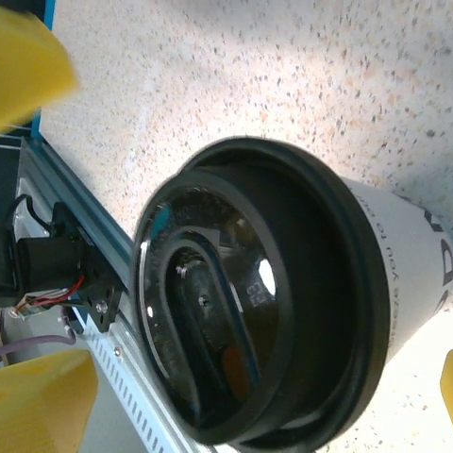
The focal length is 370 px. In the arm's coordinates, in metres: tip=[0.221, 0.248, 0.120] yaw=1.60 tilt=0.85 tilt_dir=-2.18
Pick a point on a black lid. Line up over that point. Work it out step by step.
Black lid: pixel (253, 292)
Where the gripper would land: (267, 367)
Offset right in the image: about 0.003 m
Offset up in the image: about 0.020 m
Image right, in the arm's axes = (cos(yaw), sin(yaw)) = (cos(1.60), sin(1.60)) = (-0.029, 1.000)
Image up, in the arm's axes = (-sin(yaw), cos(yaw)) = (-1.000, -0.029)
Move = offset right * image right + offset up * image up = 0.003 * (-0.029, 1.000) + 0.020 * (-1.000, -0.029) = (-0.020, 0.002) m
New position = tip + move = (0.221, 0.248) + (-0.020, 0.002) = (0.201, 0.250) m
Distance to move = sqrt((-0.020)^2 + 0.002^2) = 0.02010 m
Lined up before the move (within 0.02 m)? 0.02010 >= 0.02, so no
